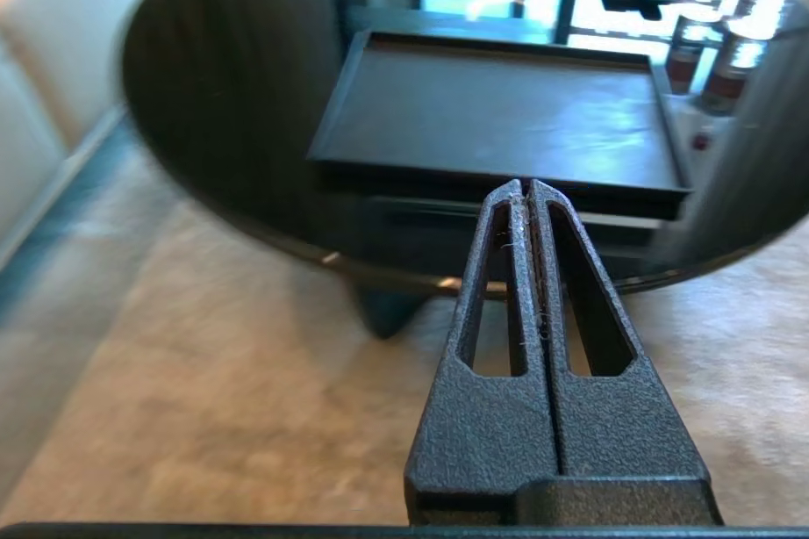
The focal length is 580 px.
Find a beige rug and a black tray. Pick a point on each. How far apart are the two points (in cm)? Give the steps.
Beige rug: pixel (239, 419), depth ≈ 82.1 cm
Black tray: pixel (461, 114), depth ≈ 59.1 cm
Offset in the image plane ≈ 50.4 cm
Depth offset = 82.1 - 59.1 = 23.0 cm
Total distance = sqrt(offset in the image plane^2 + depth offset^2) = sqrt(50.4^2 + 23.0^2) = 55.4 cm
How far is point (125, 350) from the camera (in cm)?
88.6
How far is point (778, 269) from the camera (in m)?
1.07
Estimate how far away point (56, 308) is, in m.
0.93
